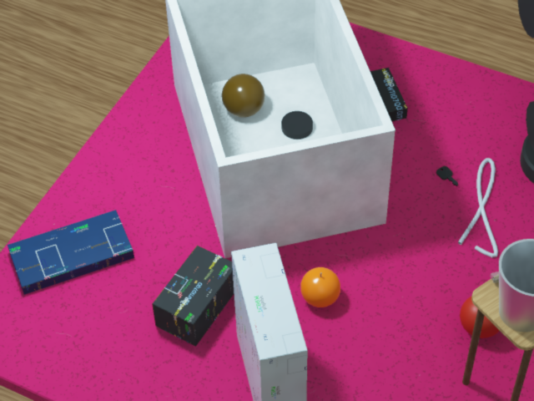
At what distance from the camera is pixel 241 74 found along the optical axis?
205.3 centimetres

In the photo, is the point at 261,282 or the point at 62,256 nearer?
the point at 261,282

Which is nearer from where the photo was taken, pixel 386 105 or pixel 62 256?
pixel 62 256

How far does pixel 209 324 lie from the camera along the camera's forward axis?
182.5 cm

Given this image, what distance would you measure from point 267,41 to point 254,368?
2.174 feet

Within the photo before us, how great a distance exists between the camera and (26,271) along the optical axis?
1.873 m

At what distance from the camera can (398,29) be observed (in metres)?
3.371

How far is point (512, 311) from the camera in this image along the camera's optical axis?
1514mm

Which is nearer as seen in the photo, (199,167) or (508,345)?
(508,345)

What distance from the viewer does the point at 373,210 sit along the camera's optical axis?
6.265 feet

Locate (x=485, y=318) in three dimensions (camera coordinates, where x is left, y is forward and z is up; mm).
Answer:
(-312, 1769, -169)

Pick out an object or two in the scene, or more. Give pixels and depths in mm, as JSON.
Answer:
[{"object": "box", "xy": [194, 296], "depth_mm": 1793}]

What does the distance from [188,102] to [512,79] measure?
577 millimetres

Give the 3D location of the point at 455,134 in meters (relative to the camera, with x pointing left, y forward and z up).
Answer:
(-0.315, 2.059, 0.110)

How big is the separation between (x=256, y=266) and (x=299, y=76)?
59.0cm

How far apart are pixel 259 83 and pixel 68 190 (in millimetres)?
360

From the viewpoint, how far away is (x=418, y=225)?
1.943 metres

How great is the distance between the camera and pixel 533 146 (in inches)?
77.30
